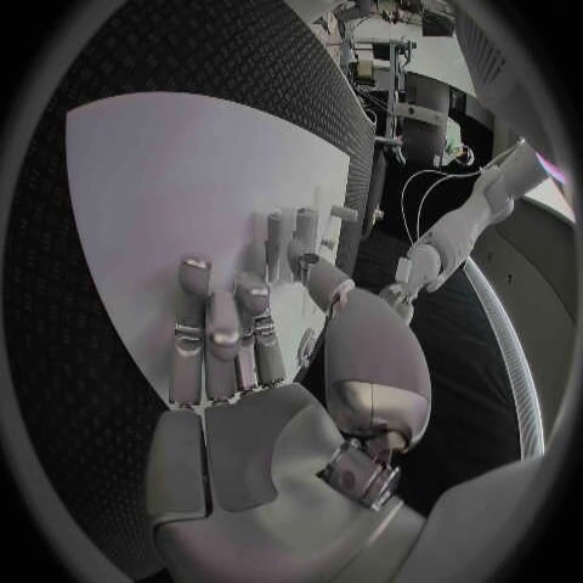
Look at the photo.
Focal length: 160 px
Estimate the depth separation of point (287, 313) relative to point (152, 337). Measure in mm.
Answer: 159 millimeters
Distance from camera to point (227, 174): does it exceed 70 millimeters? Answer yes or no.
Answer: yes
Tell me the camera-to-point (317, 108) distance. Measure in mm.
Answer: 151 millimeters
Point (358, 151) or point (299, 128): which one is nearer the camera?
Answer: point (299, 128)
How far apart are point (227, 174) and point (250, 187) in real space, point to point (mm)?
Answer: 23 millimeters
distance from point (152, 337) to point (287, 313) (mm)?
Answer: 179 millimeters
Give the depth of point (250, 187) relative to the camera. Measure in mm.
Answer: 112 millimeters
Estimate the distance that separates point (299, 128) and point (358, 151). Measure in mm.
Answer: 308 millimeters
